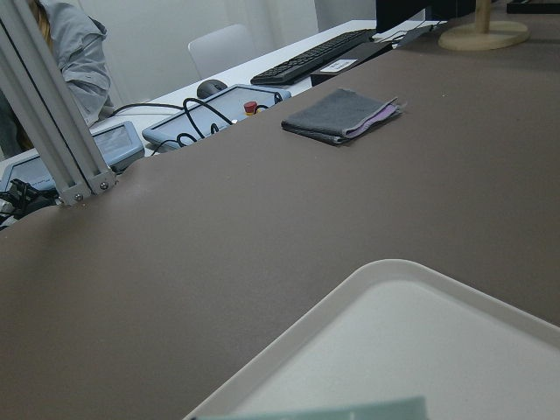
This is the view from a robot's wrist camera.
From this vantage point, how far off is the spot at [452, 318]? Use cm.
26.4
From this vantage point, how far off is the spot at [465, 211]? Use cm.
35.1
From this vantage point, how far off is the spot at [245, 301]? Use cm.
31.6
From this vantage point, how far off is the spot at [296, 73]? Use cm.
108.3
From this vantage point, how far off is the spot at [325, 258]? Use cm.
33.8
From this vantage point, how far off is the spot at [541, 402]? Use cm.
21.2
